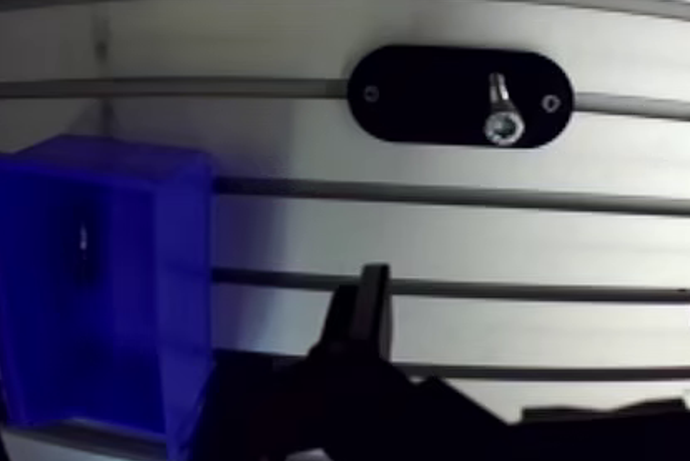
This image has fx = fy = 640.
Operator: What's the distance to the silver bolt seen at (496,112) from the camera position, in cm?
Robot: Its depth is about 24.6 centimeters.
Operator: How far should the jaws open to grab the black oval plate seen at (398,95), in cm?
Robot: About 4.5 centimeters, judging by the image.
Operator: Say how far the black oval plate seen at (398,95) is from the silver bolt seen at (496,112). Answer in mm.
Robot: About 59 millimeters apart.
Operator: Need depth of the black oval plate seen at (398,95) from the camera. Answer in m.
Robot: Roughly 0.287 meters from the viewpoint.
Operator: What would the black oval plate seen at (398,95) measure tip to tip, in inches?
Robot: close to 4.1 inches
